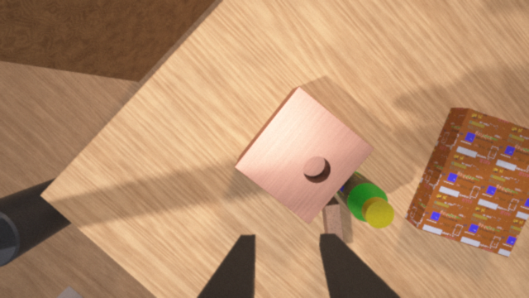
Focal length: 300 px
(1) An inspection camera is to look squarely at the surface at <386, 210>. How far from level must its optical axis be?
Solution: 90°
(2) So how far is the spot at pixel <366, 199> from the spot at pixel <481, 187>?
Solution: 174 mm
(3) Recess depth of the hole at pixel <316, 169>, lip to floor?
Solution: 33 mm
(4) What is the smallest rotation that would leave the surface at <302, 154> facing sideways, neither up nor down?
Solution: 90°
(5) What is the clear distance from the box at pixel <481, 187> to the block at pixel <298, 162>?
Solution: 106 mm
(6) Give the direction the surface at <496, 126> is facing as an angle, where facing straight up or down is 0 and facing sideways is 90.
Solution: 0°
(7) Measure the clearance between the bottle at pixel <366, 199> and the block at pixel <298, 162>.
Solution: 15 mm
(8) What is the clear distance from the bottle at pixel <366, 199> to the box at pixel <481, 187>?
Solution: 67 mm
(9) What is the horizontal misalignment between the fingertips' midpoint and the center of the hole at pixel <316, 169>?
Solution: 51 mm
